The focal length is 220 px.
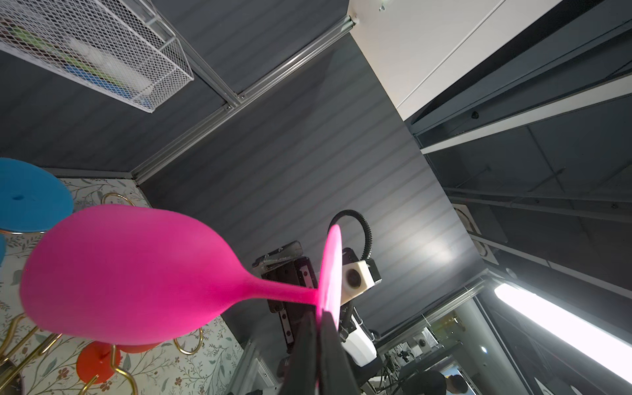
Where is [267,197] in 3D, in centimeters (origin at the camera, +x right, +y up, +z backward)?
(-18.6, 0.1, -84.5)

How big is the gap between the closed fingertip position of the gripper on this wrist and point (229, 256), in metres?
0.071

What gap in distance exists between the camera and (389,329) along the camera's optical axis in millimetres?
863

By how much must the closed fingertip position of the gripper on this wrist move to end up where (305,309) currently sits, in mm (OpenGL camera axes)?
(-14, -87, -193)

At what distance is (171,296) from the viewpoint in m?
0.114

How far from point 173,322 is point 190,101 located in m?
0.730

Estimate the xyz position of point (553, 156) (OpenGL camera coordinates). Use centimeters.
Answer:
(258.3, 41.4, -239.9)

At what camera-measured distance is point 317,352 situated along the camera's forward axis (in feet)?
0.250

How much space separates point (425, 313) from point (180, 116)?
1.091 meters

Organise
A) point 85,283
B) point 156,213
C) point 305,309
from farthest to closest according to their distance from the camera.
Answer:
point 305,309
point 156,213
point 85,283

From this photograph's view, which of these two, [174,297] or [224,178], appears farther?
[224,178]

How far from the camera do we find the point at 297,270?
30.8 cm

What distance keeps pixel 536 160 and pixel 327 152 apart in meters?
3.080

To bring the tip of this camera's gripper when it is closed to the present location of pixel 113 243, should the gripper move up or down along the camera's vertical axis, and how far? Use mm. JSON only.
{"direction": "up", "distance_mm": 28}

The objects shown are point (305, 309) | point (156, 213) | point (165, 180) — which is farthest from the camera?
point (165, 180)

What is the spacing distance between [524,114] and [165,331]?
95.64 inches

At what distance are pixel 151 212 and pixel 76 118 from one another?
0.602m

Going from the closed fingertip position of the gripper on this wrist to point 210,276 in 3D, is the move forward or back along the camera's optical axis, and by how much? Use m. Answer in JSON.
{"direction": "forward", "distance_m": 0.029}

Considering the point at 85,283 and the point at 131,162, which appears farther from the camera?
the point at 131,162

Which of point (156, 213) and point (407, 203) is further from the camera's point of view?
point (407, 203)

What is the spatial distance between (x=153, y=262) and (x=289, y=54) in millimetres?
830

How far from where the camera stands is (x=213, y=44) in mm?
549

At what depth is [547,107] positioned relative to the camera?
156.0 centimetres

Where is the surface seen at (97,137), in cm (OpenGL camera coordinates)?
(-58.2, 15.0, -58.7)

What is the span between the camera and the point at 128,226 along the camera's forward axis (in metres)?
0.122

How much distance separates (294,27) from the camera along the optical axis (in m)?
0.669

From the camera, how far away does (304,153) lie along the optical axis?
83.4 cm
